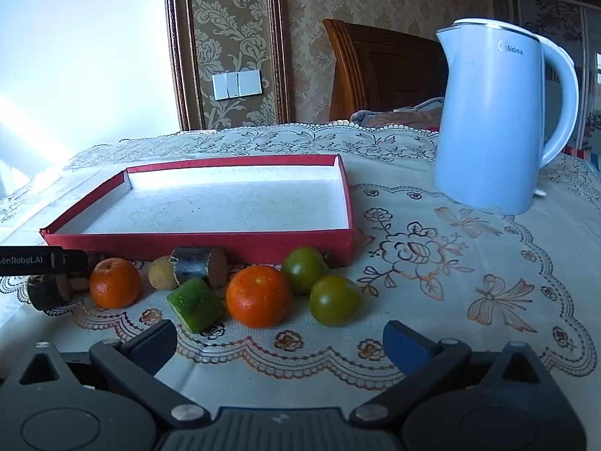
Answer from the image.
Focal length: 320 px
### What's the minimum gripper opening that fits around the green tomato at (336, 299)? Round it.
3 centimeters

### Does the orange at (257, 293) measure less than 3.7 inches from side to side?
Yes

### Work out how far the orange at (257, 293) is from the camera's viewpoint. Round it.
19 centimeters

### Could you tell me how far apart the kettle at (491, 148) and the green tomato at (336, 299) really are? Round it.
27 centimeters

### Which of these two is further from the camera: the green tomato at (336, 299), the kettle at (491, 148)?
The kettle

